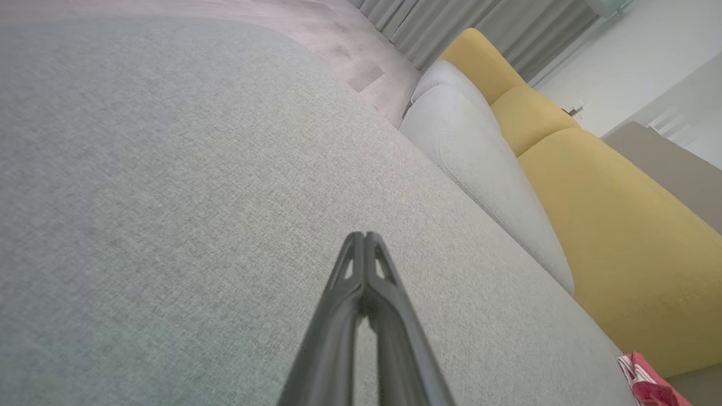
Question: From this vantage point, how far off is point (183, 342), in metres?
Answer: Depth: 0.120 metres.

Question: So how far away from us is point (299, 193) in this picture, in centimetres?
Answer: Close to 20.8 centimetres.

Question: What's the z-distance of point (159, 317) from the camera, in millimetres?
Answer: That's 120 millimetres.

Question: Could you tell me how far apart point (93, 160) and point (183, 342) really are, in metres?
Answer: The distance is about 0.099 metres.

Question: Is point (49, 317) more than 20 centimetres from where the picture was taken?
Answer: no

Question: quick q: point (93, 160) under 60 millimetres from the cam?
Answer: no

